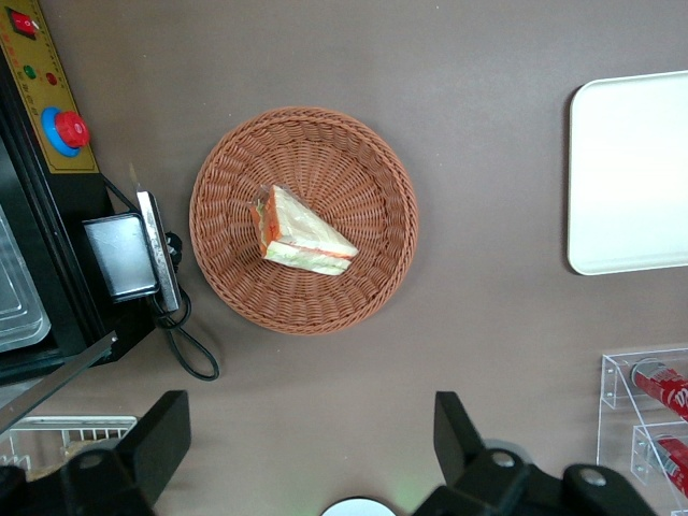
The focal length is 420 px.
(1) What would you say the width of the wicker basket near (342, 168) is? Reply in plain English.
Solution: Around 0.288m, I'd say.
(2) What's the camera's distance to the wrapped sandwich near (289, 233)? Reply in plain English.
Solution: Maybe 0.465m.
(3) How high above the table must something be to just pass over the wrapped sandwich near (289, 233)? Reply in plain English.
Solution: It reaches 0.132m.
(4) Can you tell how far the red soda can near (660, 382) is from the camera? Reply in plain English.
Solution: Close to 0.592m.
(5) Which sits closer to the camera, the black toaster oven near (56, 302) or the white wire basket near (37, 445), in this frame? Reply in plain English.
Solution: Going with the black toaster oven.
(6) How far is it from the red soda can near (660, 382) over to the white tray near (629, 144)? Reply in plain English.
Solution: Just about 0.339m.
